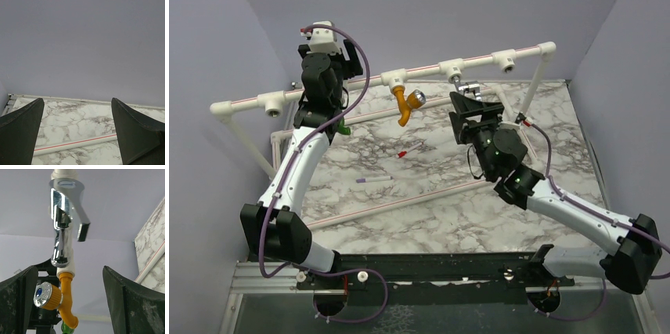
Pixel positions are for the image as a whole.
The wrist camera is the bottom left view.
Is the mustard-orange faucet at (66,301) within a radius of 20 centimetres around the gripper fingertips? Write 1 for yes and 0 for no.
=> 1
On which side, left or right, of the fingers is the green faucet at (66,329)?
=> left
What's the depth of the green faucet at (66,329) in this frame in cm? Digits only.
=> 33.1
